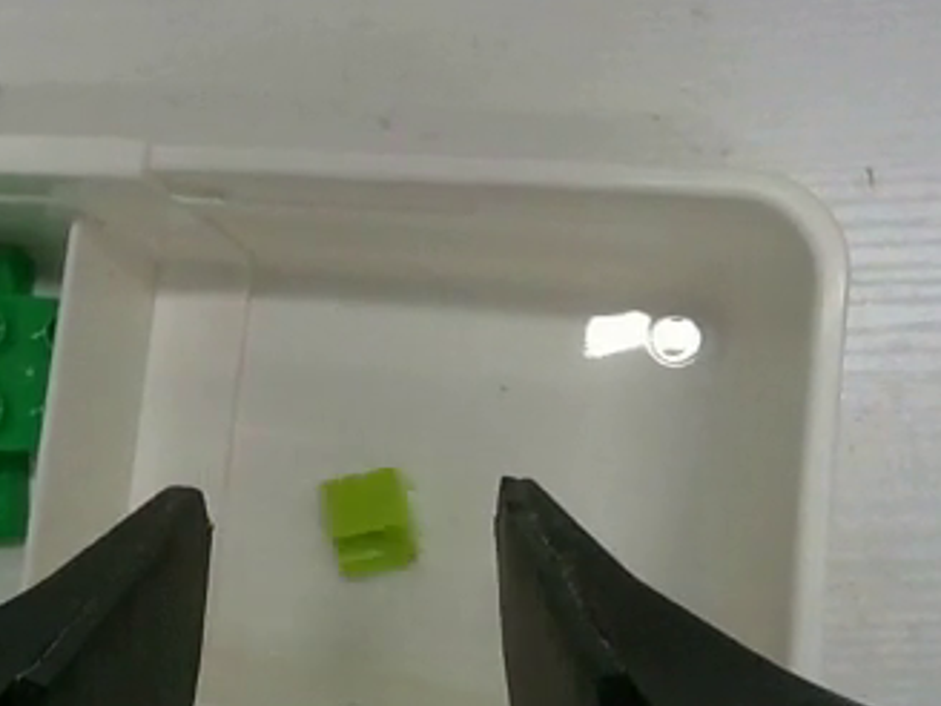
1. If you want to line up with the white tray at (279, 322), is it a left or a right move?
left
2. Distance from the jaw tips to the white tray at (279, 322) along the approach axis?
about 8.1 centimetres
